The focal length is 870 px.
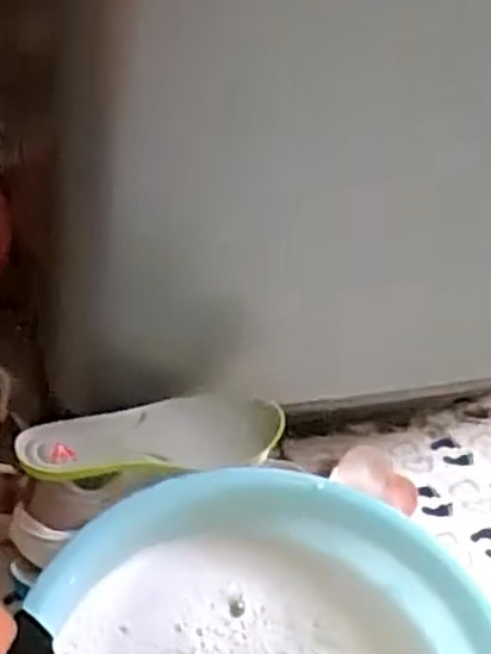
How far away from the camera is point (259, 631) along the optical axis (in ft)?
2.05

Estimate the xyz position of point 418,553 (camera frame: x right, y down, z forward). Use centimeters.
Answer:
(12.5, 16.5, 63.5)

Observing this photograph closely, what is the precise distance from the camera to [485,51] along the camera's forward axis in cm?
64.9

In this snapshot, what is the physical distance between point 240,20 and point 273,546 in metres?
0.36

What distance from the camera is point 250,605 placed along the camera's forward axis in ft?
2.08

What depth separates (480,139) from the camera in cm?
73.9

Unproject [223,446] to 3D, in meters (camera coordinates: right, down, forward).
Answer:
(-0.019, 0.103, 0.745)

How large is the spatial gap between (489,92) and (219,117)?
20.4 centimetres

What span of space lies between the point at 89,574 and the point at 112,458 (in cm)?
12.5

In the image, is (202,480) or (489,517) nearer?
(202,480)

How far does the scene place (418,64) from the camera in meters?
0.62

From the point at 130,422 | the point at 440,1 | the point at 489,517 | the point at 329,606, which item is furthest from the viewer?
the point at 489,517

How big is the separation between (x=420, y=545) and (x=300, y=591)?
0.306ft

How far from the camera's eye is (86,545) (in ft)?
1.97

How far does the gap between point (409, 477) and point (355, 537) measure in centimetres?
38.3

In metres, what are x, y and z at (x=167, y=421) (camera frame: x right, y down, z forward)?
(-0.068, 0.082, 0.752)

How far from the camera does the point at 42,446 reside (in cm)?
69.1

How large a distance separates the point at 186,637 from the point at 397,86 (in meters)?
0.41

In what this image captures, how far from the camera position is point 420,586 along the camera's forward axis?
2.070 ft

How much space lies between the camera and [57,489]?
714 millimetres

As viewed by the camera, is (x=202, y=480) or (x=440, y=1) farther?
(x=202, y=480)

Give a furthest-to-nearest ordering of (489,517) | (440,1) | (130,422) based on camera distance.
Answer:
(489,517)
(130,422)
(440,1)
